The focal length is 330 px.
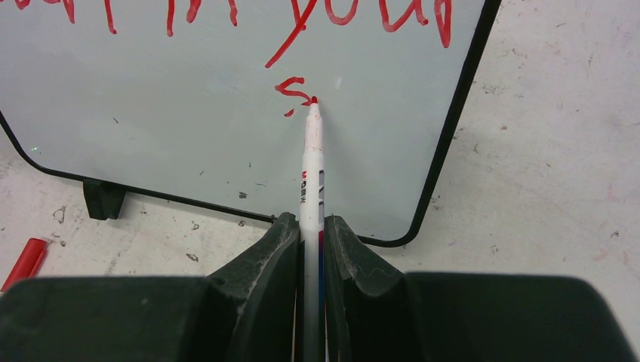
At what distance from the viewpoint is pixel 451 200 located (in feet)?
0.809

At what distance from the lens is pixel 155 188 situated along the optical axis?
237mm

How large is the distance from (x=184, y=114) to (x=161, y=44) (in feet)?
0.129

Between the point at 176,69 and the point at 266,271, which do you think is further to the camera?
the point at 176,69

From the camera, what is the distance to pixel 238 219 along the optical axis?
0.255 m

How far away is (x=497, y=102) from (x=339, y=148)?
0.537 ft

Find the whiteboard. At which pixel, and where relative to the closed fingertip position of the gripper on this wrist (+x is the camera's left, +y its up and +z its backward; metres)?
(166,128), offset (0.092, 0.051, -0.055)

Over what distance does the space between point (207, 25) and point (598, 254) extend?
0.292m

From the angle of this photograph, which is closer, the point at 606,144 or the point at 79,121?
the point at 79,121

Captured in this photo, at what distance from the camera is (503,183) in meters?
0.247

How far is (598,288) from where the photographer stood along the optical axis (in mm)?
222

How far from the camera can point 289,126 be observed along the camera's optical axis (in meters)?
0.184

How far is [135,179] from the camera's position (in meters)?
0.236

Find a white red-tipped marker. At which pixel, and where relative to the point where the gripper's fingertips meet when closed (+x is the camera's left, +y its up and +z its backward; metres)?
(312, 166), offset (-0.001, 0.024, 0.010)

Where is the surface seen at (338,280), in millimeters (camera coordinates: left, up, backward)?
(-5, -23, -75)

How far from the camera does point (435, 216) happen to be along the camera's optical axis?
244 millimetres

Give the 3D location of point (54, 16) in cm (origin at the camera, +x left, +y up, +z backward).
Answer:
(14.7, 9.2, -18.1)

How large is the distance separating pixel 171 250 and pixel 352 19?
8.22 inches

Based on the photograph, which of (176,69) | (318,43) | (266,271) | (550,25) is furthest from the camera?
(550,25)
